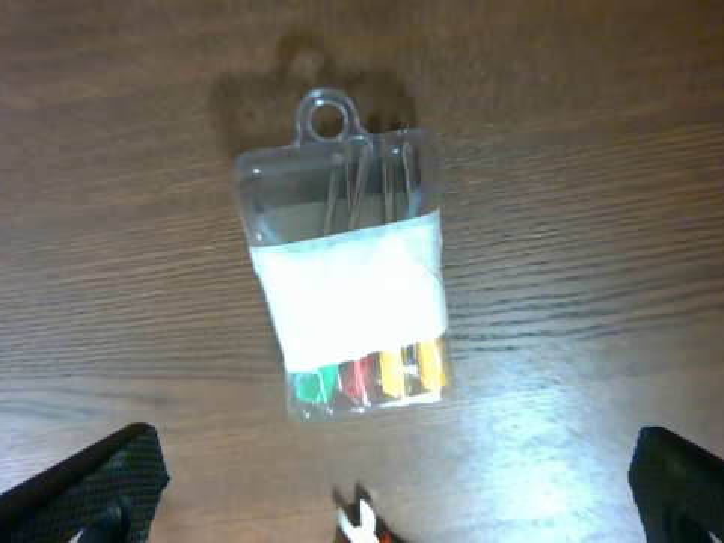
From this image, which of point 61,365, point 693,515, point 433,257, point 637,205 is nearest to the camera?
point 693,515

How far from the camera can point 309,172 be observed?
0.548 ft

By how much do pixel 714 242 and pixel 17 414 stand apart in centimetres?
32.1

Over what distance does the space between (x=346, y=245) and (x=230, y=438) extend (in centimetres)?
12.9

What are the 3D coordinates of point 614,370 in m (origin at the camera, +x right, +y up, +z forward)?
(0.116, -0.045, 0.217)

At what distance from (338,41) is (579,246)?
12.5 centimetres

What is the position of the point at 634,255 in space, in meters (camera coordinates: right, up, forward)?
(0.114, 0.007, 0.198)

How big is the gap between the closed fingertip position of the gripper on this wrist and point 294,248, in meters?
0.085

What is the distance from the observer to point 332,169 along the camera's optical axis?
0.547 feet

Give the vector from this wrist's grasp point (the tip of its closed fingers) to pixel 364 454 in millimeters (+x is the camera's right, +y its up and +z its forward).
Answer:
(-4, -54, 143)

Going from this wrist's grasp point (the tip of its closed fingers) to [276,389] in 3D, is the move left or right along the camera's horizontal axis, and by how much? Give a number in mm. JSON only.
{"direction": "left", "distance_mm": 44}

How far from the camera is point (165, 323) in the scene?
217 millimetres

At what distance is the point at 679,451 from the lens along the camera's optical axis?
0.253 ft

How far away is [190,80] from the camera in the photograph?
0.602 ft

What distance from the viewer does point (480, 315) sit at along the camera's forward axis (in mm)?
211

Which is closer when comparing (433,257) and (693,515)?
(693,515)

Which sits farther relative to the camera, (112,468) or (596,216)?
(596,216)

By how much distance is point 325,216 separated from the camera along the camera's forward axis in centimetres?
16.3

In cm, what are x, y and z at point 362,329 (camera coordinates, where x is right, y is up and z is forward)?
(0.1, -2.1, 17.7)

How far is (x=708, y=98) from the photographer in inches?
6.94

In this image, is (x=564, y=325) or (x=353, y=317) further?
(x=564, y=325)

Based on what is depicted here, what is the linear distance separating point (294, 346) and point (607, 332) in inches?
5.40

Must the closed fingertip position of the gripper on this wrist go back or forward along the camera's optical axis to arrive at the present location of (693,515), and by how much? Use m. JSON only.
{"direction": "back", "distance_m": 0.022}

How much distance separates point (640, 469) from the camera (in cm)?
8.9

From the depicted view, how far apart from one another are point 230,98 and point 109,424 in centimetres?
16.2

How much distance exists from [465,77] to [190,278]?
13.6cm

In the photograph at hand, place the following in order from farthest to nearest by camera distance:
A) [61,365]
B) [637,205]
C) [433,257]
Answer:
[61,365] → [637,205] → [433,257]
